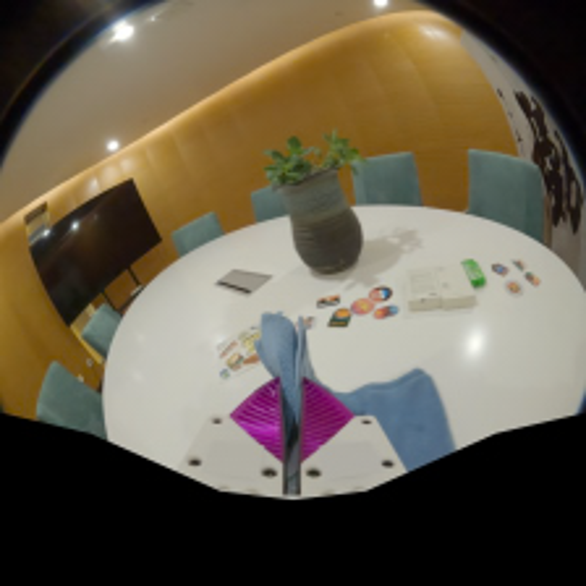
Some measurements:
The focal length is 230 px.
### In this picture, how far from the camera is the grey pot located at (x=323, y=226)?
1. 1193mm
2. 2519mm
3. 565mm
3.

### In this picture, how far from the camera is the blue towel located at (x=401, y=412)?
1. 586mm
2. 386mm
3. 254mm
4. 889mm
3.

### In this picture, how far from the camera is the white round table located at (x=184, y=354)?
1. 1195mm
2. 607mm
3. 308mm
2.

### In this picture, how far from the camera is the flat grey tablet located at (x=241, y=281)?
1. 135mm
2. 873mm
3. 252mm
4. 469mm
2.

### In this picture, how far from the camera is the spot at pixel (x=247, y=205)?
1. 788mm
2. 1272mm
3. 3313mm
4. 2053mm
3.

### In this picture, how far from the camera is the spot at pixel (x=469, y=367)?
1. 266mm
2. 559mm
1.

